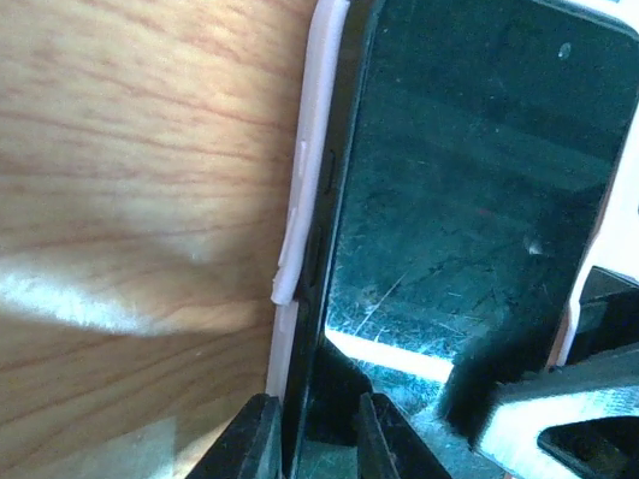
Input: What's farther from the viewpoint: the spot at pixel (46, 52) or the spot at pixel (203, 433)?
Output: the spot at pixel (203, 433)
Input: What distance separates the spot at pixel (590, 401) from the camera? [m]
Output: 0.104 meters
Input: The spot at pixel (252, 423) — depth? [m]
Output: 0.077 meters
Input: Give me the range from the camera to the spot at pixel (262, 222). [m]
Output: 0.088 meters
Input: What's the range from the camera to the spot at pixel (604, 152)? [m]
Output: 0.102 meters
Input: the camera and the spot at pixel (343, 459) more than 0.19 meters apart? Return a boolean.
Output: false
Input: Length of the straight line joining the spot at pixel (252, 423) and the spot at pixel (46, 52)? [m]
Output: 0.060 meters
